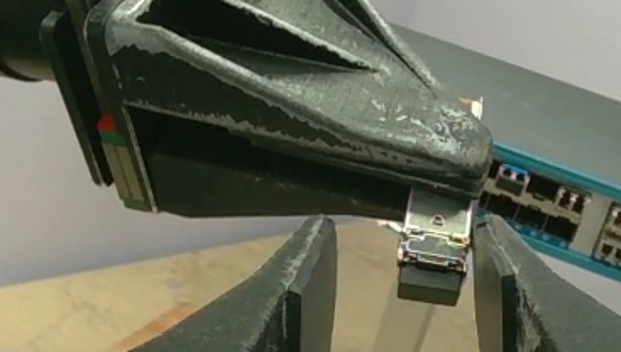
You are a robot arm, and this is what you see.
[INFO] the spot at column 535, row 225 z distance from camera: 33 centimetres
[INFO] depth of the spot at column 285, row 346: 10 centimetres
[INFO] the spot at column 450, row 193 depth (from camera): 15 centimetres
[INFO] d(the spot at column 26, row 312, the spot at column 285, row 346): 69 centimetres
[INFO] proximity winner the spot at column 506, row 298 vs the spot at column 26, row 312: The spot at column 506, row 298
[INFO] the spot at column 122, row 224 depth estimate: 84 centimetres
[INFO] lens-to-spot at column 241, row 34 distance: 17 centimetres
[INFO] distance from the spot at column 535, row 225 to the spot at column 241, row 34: 21 centimetres
